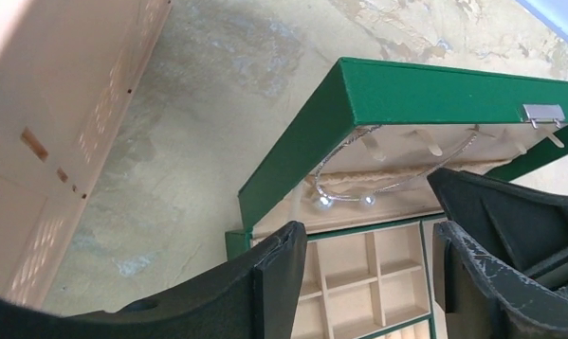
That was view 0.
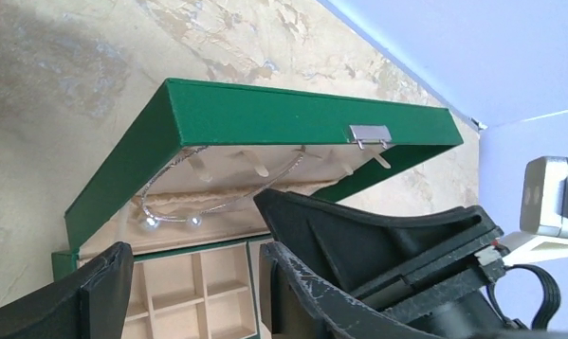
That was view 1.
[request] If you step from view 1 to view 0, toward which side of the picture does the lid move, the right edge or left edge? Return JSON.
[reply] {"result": "right edge"}
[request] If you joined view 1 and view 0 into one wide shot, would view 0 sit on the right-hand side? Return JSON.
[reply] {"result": "no"}
